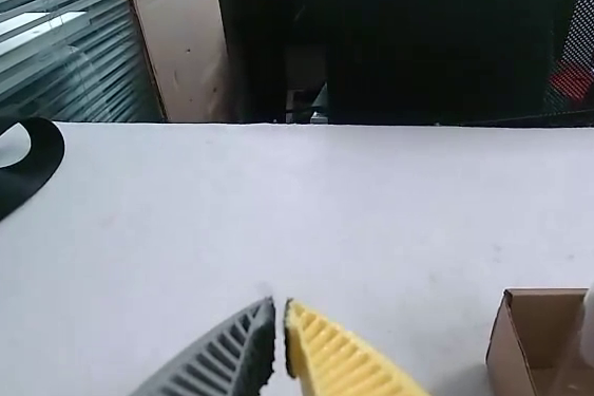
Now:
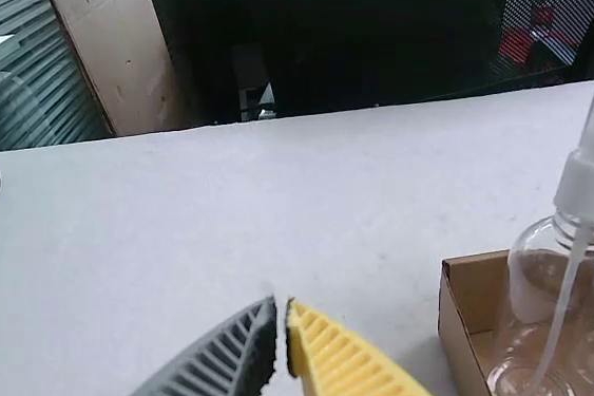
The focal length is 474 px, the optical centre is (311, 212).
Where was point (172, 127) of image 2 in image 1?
[222, 118]
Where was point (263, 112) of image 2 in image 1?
[314, 115]
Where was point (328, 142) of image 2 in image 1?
[385, 153]
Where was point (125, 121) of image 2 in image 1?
[176, 108]
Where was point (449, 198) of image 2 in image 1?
[507, 226]
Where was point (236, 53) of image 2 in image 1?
[291, 54]
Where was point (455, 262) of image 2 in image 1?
[519, 293]
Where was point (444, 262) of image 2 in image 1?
[507, 291]
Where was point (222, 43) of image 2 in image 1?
[278, 43]
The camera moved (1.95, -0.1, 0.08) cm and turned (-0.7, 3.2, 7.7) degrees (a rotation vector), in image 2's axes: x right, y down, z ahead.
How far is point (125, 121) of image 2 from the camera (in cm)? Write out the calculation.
Same point in image 1: (176, 108)
Lens distortion: small
With the camera's turn undone = (176, 108) rotated by (0.7, -3.2, -7.7) degrees = (133, 121)
Disparity in x = 133 - 125 = 8 px, too small to triangulate
Estimated depth ≈ 105.0 cm
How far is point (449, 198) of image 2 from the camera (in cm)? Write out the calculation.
Same point in image 1: (507, 226)
Lens distortion: small
With the camera's turn undone = (507, 226) rotated by (0.7, -3.2, -7.7) degrees = (476, 196)
Disparity in x = 476 - 449 = 27 px
Pixels from centre = 476 - 311 = 165 px
Depth = (focal length * move right - pixels from centre * move ahead) / disparity = (474 * 1.95 - 165 * 0.08) / 27 = (924.3 - 13.2) / 27 = 911.1 / 27 = 33.7 cm
